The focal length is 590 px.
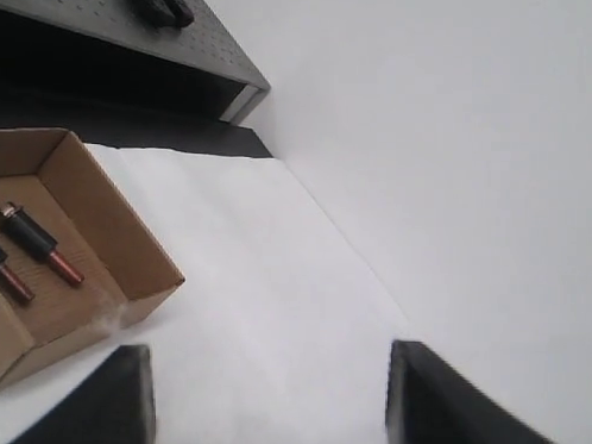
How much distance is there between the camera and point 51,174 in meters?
0.430

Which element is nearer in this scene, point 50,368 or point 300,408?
point 50,368

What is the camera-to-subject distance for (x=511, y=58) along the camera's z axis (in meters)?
0.696

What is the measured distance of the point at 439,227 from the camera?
2.441 ft

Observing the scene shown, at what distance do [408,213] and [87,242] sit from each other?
0.445 m

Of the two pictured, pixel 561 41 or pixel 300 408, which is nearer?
pixel 300 408

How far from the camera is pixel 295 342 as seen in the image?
0.548 m

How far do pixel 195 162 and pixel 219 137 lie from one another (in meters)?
0.105

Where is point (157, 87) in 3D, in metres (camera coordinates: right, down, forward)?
(-0.154, -0.150, 0.648)

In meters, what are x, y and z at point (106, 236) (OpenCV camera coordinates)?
(-0.139, 0.010, 0.423)

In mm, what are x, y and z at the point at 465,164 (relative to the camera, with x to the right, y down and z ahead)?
(204, -69, 726)

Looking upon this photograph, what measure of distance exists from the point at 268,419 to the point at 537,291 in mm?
397

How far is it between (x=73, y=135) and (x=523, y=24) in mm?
524

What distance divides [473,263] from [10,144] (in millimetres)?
542

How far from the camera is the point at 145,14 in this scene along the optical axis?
0.644 meters

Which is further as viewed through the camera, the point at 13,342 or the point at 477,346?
the point at 477,346

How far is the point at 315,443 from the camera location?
0.473m

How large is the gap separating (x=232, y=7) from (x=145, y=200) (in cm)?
44.1

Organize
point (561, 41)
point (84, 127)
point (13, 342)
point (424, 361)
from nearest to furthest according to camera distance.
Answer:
point (424, 361) → point (13, 342) → point (84, 127) → point (561, 41)

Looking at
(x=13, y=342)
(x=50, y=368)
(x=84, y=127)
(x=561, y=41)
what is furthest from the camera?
(x=561, y=41)

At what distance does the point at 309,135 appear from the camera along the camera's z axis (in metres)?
0.812

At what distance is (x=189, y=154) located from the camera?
2.111ft

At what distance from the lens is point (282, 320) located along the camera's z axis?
1.823 feet
